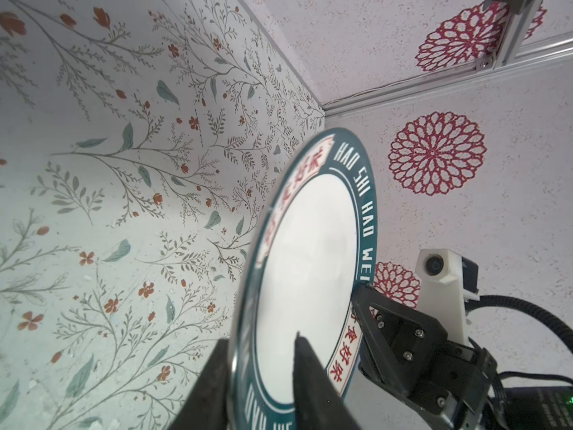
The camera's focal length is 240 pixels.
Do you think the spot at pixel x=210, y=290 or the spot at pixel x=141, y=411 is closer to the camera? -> the spot at pixel x=141, y=411
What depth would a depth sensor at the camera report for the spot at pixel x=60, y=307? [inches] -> around 7.1 inches
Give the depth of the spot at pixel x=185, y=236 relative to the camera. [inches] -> around 11.5 inches
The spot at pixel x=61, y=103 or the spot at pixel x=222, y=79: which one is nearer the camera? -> the spot at pixel x=61, y=103
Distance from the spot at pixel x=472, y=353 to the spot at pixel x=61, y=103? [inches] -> around 15.3 inches
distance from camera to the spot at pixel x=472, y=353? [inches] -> around 8.2 inches
